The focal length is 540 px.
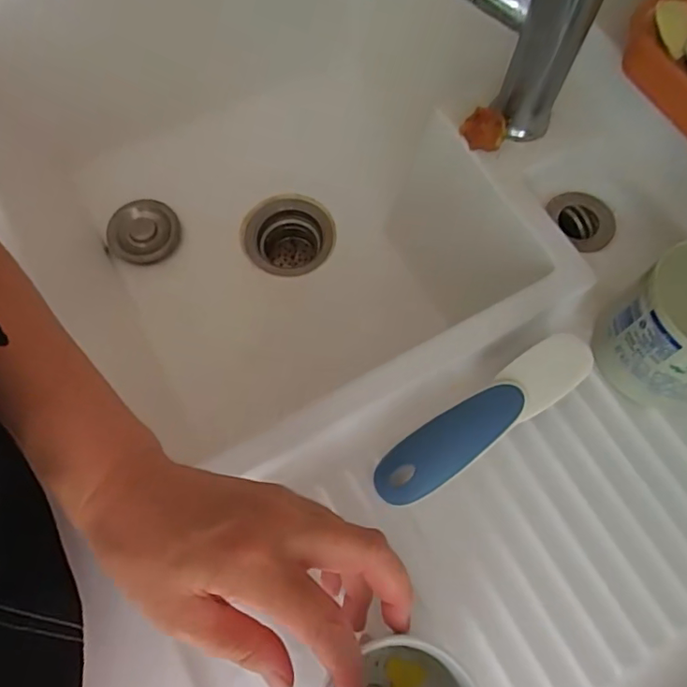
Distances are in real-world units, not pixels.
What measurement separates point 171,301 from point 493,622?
0.475 m

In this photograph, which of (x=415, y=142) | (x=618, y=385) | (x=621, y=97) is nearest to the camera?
(x=618, y=385)

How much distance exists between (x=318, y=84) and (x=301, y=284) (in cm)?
25.6

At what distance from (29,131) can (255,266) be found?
33.5cm

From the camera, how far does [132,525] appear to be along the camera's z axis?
0.771 ft

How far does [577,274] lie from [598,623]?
0.787 ft

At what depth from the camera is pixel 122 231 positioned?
630mm

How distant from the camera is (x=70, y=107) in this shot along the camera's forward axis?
2.185 ft

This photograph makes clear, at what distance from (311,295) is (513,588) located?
1.273 feet

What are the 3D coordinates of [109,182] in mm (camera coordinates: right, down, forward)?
(-320, -219, 734)

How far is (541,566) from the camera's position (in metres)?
0.352

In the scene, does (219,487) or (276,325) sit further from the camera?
(276,325)

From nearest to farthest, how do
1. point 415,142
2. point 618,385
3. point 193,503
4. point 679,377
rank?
point 193,503
point 679,377
point 618,385
point 415,142

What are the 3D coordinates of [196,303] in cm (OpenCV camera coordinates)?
(-17.5, -4.7, 63.8)

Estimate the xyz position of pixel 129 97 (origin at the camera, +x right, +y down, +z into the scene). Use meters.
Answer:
(-0.266, -0.305, 0.669)

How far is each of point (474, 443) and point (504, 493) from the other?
44 mm

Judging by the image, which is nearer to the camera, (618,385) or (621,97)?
(618,385)

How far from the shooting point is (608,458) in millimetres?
373

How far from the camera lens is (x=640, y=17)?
0.389 meters

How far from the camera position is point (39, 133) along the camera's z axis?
0.678 meters

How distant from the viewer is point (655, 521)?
1.195 ft

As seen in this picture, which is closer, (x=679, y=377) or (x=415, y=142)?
(x=679, y=377)

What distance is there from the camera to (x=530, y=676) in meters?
0.330
